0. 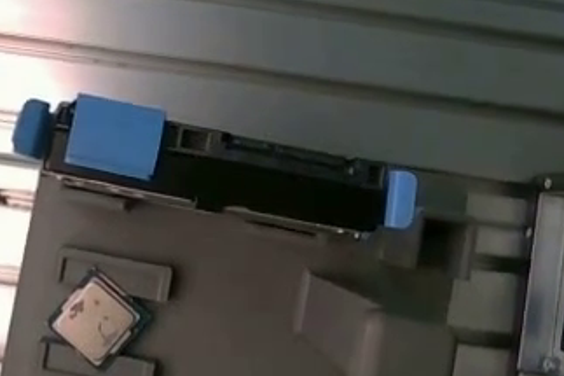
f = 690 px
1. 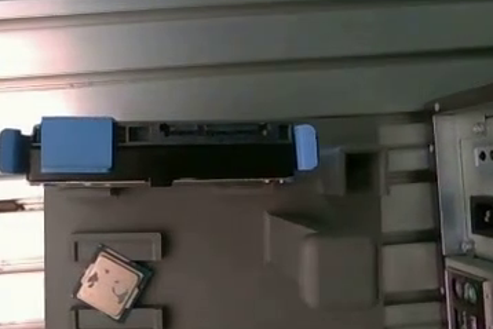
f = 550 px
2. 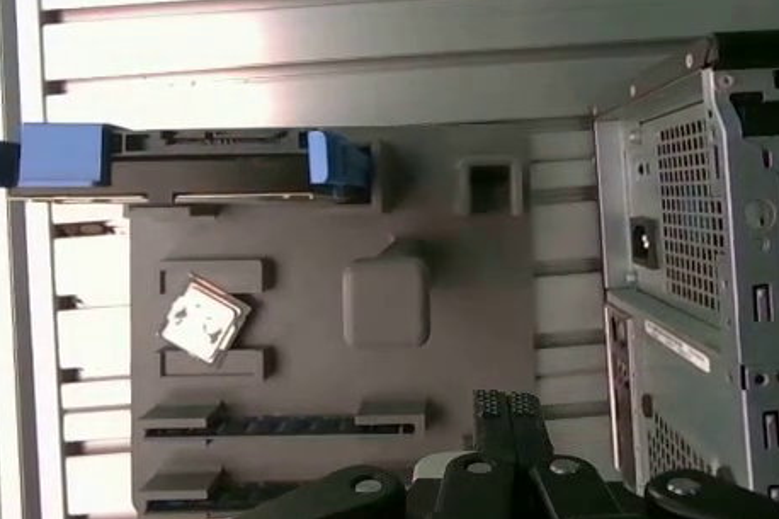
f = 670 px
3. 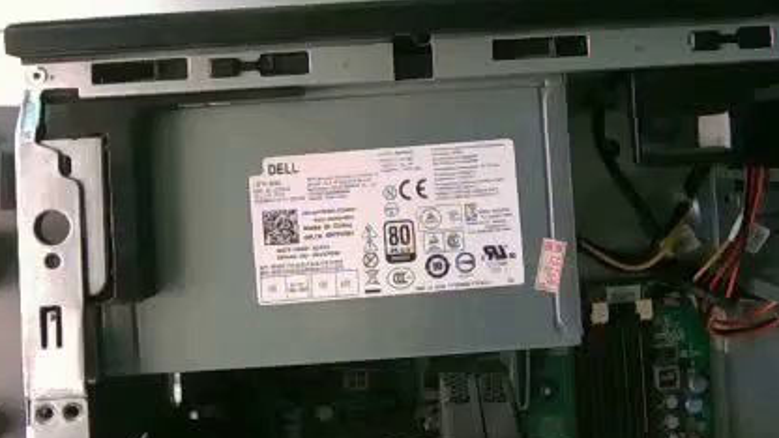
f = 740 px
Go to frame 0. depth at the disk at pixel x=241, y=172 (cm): 20
